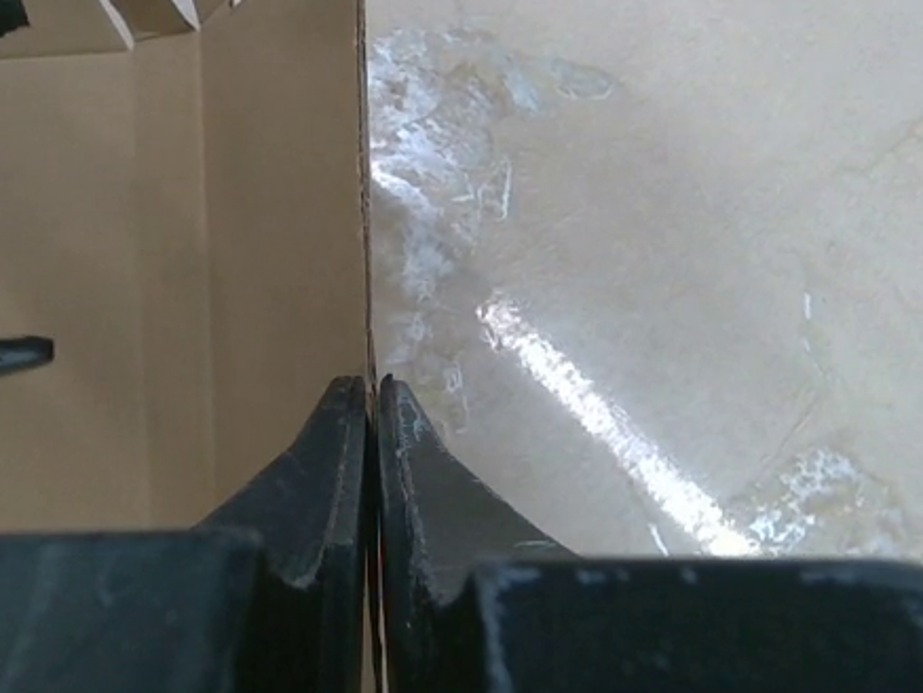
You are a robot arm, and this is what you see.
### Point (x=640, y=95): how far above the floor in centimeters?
0.0

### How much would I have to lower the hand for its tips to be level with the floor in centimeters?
15.5

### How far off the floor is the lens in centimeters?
30.5

